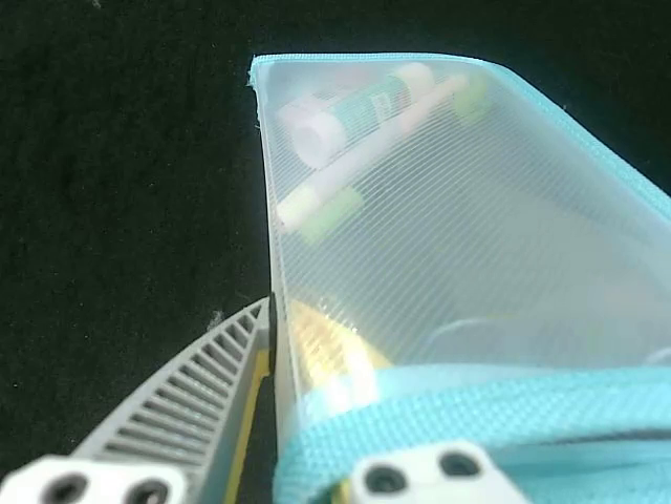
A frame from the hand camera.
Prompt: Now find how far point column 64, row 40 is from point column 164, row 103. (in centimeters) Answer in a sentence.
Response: I'd say 6.4 cm.

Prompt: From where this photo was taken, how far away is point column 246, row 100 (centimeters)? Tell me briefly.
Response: Roughly 25.1 cm.

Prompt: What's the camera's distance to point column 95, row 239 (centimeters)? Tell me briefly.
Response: Maybe 23.4 cm.

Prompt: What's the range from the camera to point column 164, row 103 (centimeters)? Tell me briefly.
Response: 24.7 cm.

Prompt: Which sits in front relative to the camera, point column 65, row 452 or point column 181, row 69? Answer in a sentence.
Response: Point column 65, row 452 sits closer.

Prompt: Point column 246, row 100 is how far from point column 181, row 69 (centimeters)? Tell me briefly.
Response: Roughly 3.7 cm.

